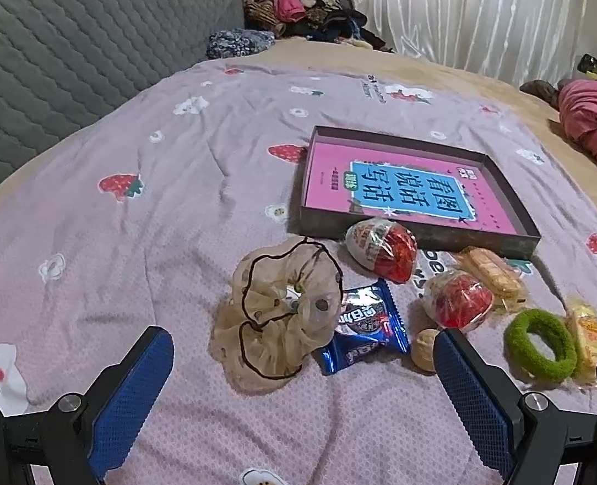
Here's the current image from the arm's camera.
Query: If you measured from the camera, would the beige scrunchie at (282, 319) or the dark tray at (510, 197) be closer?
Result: The beige scrunchie is nearer the lens.
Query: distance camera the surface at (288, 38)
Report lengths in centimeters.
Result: Looks like 160.2 cm.
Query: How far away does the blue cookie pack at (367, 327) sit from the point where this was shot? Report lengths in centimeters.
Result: 25.4 cm from the camera.
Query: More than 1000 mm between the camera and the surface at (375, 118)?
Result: no
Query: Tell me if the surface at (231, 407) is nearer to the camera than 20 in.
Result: yes
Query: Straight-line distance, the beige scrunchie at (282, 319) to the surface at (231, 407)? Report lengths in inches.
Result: Looks like 2.8 in.
